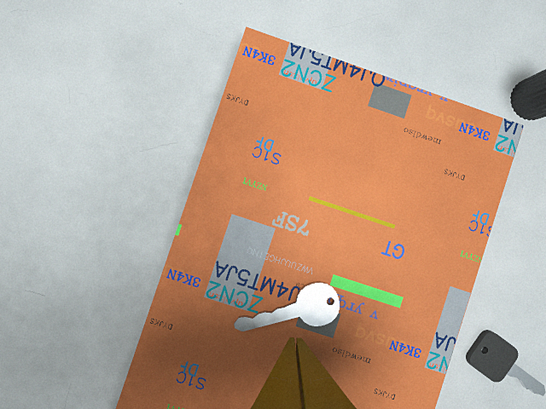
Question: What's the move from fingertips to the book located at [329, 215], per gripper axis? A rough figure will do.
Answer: Right 2 centimeters; up 6 centimeters; forward 2 centimeters.

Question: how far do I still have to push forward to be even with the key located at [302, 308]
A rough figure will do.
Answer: 1 centimeter.

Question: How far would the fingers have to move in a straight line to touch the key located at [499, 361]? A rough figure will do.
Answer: 12 centimeters.

